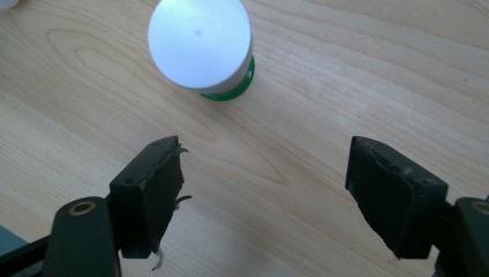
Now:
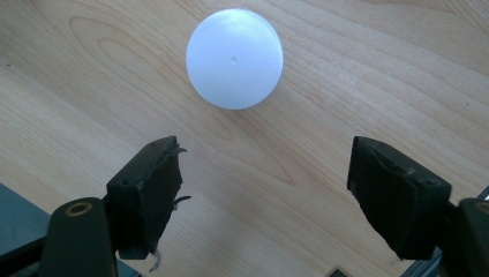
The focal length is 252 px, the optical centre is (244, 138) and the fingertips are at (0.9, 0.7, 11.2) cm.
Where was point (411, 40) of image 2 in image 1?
[392, 20]
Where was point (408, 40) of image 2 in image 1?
[390, 20]
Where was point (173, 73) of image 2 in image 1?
[151, 75]
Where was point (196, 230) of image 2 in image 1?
[184, 246]
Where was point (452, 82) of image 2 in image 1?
[444, 58]
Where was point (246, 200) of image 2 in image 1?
[236, 206]
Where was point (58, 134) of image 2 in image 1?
[34, 149]
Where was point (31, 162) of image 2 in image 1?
[6, 182]
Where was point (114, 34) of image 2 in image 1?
[91, 42]
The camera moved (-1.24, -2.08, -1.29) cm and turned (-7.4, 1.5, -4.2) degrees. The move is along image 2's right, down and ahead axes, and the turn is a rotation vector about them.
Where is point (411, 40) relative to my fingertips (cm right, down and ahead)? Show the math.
Match in image 1: (392, 20)
Lens distortion: small
With the camera's turn undone = (392, 20) rotated by (7.4, -1.5, 4.2) degrees = (403, -8)
Shift in y = -8 - 40 = -48 px
Pixels from centre = -8 - 138 = -146 px
Depth = (focal length · move down - pixels from centre · move ahead) / shift = (252 · (-2.08) - (-146) · (-1.29)) / (-48) = (-524.16 - 188.34) / (-48) = -712.5 / (-48) = 14.8 cm
Right of the camera = (x - centre x) · depth / focal length = (411 - 244) · 14.8 / 252 = 9.8 cm
Down from the camera = (y - centre y) · depth / focal length = (40 - 138) · 14.8 / 252 = -5.8 cm
Offset = (right, down, depth) - fingertips = (9.8, -5.8, 14.8) - (0.9, 0.7, 11.2) = (8.9, -6.5, 3.6) cm
Between the fingers? no
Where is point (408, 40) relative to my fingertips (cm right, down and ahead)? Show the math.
Match in image 1: (390, 20)
Lens distortion: small
With the camera's turn undone = (390, 20) rotated by (7.4, -1.5, 4.2) degrees = (401, -8)
Shift in y = -8 - 40 = -48 px
Pixels from centre = -8 - 138 = -146 px
Depth = (focal length · move down - pixels from centre · move ahead) / shift = (252 · (-2.08) - (-146) · (-1.29)) / (-48) = (-524.16 - 188.34) / (-48) = -712.5 / (-48) = 14.8 cm
Right of the camera ≈ 9.8 cm
Down from the camera ≈ -5.8 cm
Offset = (right, down, depth) - fingertips = (9.8, -5.8, 14.8) - (0.9, 0.7, 11.2) = (8.9, -6.5, 3.6) cm
Between the fingers? no
